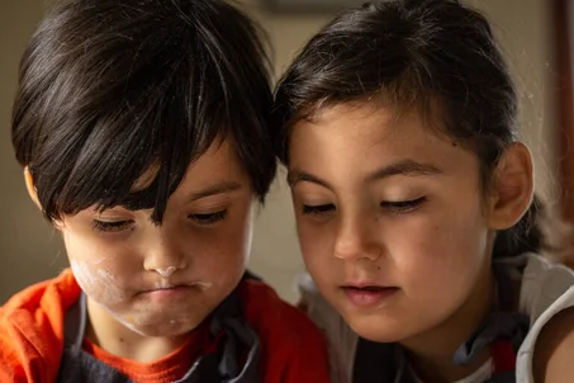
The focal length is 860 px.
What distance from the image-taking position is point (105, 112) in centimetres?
82

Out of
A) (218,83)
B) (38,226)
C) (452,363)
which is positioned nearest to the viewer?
(218,83)

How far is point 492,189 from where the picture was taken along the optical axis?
97 centimetres

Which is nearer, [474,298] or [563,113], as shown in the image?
[474,298]

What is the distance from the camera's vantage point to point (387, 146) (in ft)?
2.86

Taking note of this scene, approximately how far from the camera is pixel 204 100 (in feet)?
2.77

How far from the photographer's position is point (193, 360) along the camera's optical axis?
3.23ft

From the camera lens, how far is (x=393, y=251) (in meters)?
0.89

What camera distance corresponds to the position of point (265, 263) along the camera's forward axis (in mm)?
2128

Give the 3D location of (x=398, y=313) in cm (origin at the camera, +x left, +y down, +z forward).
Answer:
(-12, 13, 92)

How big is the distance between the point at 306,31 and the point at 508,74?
1.54 m

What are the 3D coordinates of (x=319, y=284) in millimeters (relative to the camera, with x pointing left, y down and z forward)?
(-37, 104, 957)

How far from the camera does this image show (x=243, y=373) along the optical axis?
36.8 inches

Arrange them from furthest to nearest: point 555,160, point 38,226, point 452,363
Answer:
point 555,160, point 38,226, point 452,363

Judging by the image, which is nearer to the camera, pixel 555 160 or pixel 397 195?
pixel 397 195

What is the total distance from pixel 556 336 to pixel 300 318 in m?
0.30

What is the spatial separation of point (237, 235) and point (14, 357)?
27 cm

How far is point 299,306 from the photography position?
1141 millimetres

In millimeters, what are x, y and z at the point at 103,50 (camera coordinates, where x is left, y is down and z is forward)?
(182, -140, 846)

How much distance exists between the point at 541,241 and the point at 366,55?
1.43 feet

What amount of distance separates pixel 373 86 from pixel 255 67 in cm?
14

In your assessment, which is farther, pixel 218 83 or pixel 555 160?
pixel 555 160

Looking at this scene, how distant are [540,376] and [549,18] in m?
1.87
